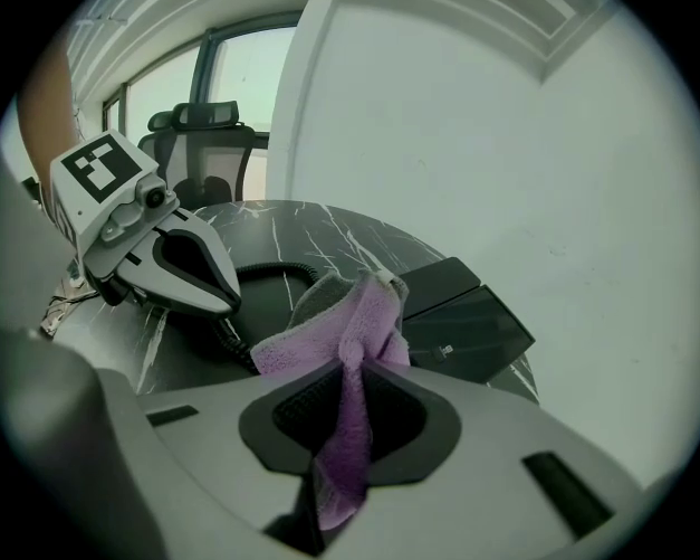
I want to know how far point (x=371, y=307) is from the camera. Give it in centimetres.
Approximately 11.7 cm.
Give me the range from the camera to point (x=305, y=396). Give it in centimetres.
Looks like 6.9 cm.
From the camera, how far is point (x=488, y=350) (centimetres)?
Maybe 10.2 cm.
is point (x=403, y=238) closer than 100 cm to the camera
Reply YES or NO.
YES
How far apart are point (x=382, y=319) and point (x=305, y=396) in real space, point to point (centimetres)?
Just about 6.9 cm.
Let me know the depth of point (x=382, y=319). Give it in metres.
Estimated at 0.115 m.
